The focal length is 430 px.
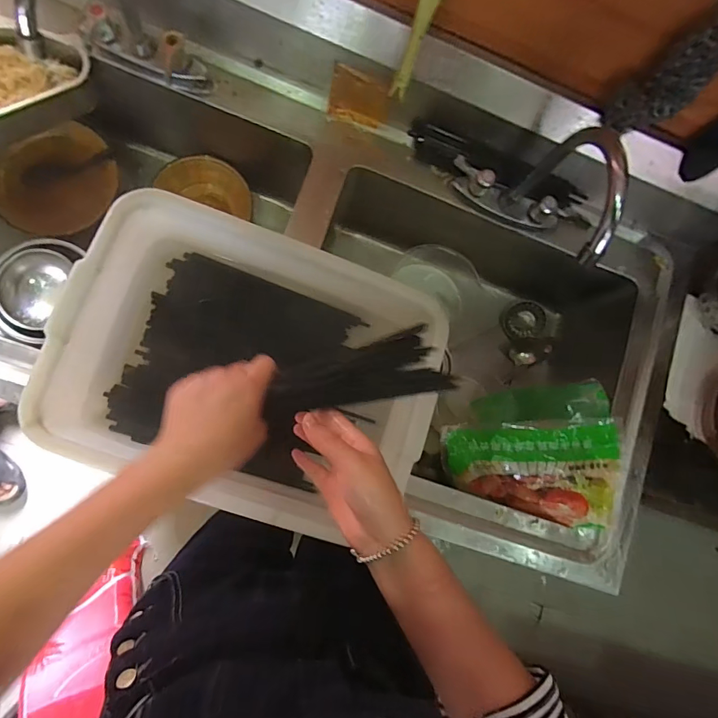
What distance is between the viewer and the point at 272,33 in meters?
0.616

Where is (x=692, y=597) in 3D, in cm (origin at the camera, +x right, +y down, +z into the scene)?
(108.2, 78.0, 139.2)

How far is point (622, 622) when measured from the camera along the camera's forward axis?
4.792 ft

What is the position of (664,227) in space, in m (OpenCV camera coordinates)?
(0.488, -0.208, 0.728)

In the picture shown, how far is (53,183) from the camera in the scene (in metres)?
0.732

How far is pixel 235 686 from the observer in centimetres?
23.8

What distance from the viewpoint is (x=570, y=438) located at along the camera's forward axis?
61.5 centimetres

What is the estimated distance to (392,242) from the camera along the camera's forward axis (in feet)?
2.694

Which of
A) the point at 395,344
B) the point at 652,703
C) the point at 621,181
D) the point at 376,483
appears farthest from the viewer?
the point at 652,703

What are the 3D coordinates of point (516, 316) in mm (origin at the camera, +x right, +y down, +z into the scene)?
(301, -78, 847)

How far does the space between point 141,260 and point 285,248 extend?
0.579 feet

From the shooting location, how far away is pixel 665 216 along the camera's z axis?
2.379ft

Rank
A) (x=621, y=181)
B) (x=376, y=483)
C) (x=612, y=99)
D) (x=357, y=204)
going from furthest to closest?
1. (x=357, y=204)
2. (x=612, y=99)
3. (x=621, y=181)
4. (x=376, y=483)

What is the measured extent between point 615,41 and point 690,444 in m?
0.550

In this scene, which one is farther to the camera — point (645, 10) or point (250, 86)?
point (250, 86)

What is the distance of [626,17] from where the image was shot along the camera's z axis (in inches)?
19.64

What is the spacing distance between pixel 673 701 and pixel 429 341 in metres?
1.632

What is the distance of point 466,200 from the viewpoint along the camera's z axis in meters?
0.673

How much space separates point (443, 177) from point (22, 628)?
2.254 ft

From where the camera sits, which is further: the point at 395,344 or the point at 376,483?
the point at 395,344

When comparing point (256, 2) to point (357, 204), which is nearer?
point (256, 2)

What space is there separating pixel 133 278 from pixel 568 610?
5.815ft

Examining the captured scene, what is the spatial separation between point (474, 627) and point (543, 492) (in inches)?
14.42
